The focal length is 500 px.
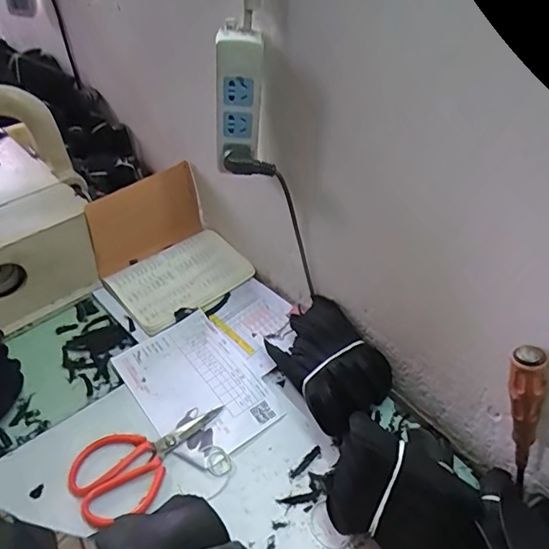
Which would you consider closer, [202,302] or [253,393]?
[253,393]

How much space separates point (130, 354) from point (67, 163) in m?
0.31

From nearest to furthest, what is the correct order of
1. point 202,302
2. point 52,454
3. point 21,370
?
1. point 52,454
2. point 21,370
3. point 202,302

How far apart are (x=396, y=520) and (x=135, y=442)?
12.18 inches

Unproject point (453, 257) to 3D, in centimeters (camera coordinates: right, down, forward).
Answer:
(25.9, -2.4, 71.7)

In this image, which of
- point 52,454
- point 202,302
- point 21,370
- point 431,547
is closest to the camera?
point 431,547

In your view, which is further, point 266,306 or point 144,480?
point 266,306

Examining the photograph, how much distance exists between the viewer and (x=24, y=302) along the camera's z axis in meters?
0.70

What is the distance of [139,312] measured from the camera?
2.357ft

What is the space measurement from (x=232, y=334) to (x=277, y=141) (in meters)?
0.28

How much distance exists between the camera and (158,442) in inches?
23.21

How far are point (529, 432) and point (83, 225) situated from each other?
23.38 inches

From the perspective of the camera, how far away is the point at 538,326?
764 millimetres

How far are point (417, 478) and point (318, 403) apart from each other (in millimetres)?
131

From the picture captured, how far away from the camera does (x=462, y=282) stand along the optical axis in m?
0.73

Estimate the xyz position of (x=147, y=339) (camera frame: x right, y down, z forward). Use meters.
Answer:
(-0.179, 0.092, 0.697)

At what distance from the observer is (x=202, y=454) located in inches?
23.07

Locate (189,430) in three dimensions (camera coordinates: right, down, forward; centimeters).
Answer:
(-10.3, 19.0, 60.4)

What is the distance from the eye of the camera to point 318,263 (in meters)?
0.68

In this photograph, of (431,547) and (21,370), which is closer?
(431,547)

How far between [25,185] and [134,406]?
39.1 centimetres

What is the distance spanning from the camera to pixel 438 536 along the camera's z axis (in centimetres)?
51.6

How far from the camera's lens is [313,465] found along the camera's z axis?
1.930 ft
